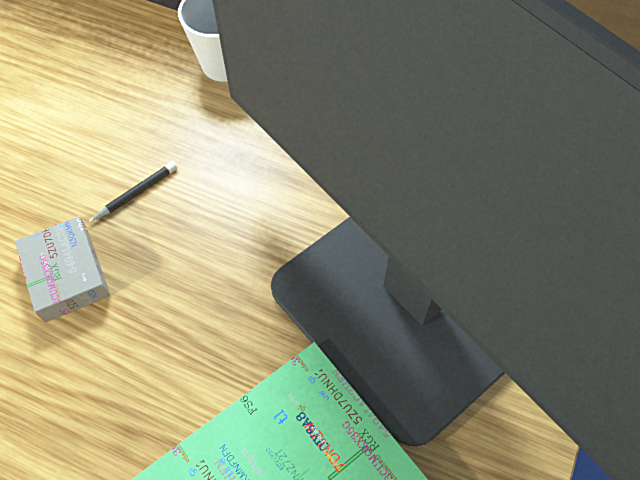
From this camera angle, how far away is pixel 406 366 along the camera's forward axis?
607 mm

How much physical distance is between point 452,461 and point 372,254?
0.691ft

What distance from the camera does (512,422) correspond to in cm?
59.1

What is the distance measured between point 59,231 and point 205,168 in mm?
168

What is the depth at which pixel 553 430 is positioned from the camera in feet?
1.928

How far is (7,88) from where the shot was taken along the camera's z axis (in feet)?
2.577

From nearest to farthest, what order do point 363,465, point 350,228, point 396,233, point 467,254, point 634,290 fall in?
1. point 634,290
2. point 467,254
3. point 396,233
4. point 363,465
5. point 350,228

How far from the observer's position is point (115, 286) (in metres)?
0.659

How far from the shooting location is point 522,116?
1.053 ft

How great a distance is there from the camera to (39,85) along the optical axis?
0.787 metres

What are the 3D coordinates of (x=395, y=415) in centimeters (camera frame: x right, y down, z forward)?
(6.8, 15.7, 58.5)

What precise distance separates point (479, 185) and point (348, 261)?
286 mm

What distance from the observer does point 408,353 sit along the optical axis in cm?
61.3

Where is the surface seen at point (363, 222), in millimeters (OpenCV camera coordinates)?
(38, -15, 564)

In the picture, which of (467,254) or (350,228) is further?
(350,228)

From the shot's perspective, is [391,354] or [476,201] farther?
[391,354]

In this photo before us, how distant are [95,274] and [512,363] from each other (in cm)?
39.5
